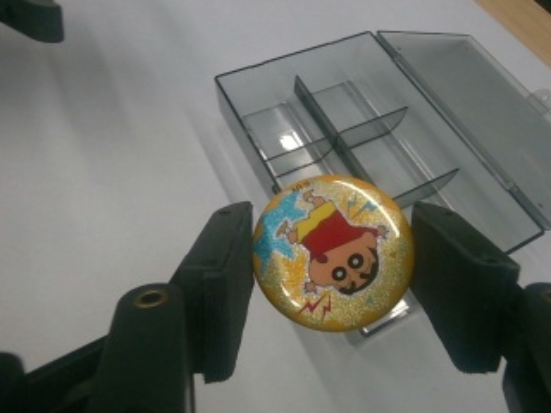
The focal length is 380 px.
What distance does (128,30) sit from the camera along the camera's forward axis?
325 mm

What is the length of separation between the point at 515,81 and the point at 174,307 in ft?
1.192

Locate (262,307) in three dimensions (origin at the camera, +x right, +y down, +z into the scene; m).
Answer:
(-0.007, 0.059, 0.218)

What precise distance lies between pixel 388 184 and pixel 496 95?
14.3 cm

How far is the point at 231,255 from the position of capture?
2.96 inches

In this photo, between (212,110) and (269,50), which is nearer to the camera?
(212,110)

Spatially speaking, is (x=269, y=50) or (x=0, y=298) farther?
(x=269, y=50)

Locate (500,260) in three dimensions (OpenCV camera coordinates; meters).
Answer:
(0.041, 0.010, 0.066)

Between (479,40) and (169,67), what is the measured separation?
0.284 m

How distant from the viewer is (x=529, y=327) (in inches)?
2.30

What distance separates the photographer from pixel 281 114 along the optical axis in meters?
0.285

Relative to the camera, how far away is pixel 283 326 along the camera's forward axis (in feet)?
0.701

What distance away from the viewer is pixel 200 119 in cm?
28.3

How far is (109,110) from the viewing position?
28.2 cm

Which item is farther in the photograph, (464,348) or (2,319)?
(2,319)

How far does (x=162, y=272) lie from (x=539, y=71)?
359mm

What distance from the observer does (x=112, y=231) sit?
0.777 feet
